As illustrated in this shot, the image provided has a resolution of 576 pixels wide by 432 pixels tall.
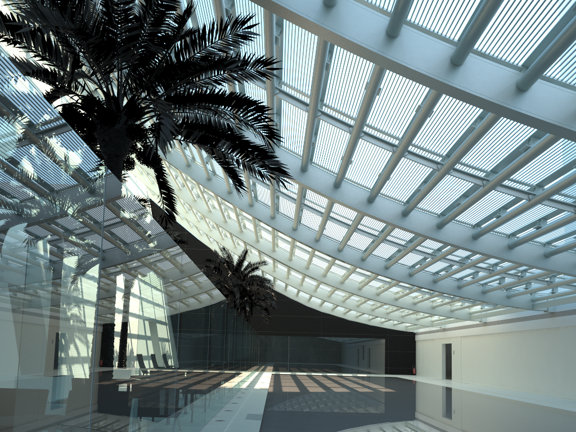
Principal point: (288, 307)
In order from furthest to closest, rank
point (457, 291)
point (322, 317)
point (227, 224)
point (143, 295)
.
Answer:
point (322, 317) → point (227, 224) → point (457, 291) → point (143, 295)

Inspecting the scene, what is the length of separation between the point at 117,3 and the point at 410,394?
1615 cm

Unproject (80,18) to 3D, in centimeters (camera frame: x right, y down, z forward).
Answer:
(-271, -377, 641)

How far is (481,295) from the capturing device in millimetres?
18734

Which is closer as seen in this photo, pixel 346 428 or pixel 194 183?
pixel 346 428

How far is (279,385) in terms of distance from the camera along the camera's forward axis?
21.9 m

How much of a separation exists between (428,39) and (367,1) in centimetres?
101

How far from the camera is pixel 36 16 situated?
192 inches

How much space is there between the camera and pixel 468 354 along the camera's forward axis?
88.9ft

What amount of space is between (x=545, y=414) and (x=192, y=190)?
58.6 feet

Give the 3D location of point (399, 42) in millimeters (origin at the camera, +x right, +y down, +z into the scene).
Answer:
(1518, -3600, 6667)

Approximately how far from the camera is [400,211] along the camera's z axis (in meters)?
12.7

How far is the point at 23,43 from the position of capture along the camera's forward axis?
6.04 m

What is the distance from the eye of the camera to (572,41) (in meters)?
5.60

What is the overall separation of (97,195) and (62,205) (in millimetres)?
559

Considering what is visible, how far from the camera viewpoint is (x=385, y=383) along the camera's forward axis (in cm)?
2563

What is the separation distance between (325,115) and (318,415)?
6.49 meters

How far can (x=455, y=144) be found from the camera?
30.5ft

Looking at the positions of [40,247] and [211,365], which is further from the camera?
[211,365]

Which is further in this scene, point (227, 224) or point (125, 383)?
point (227, 224)

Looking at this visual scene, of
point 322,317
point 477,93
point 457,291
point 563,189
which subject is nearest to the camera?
point 477,93

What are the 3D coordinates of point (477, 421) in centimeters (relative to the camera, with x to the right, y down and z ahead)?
(427, 257, 1106)

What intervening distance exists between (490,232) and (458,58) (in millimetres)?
7114
